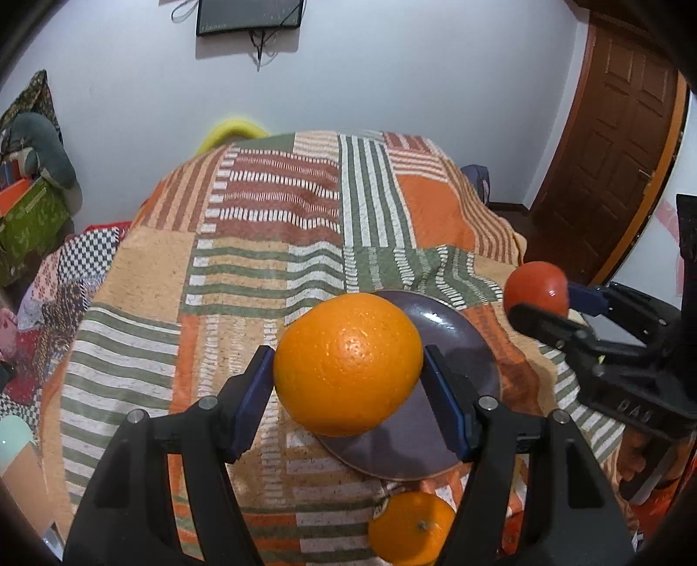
Measure the straight-line distance from the point at 265,396 to the point at 399,341. Answer in cm.
=> 5.4 centimeters
From where this photo was taken, how far away is the point at 522,123, in cm?
=> 128.4 centimeters
The point at 265,396 is how far from the camera, in cm?
=> 9.1 centimeters
Say how far the point at 522,123 is from the point at 451,186. Answer in cm.
=> 152.6 centimeters
Could you tell me how far apart the point at 255,213 and the point at 276,294 really are, in cm?
=> 11.7 centimeters
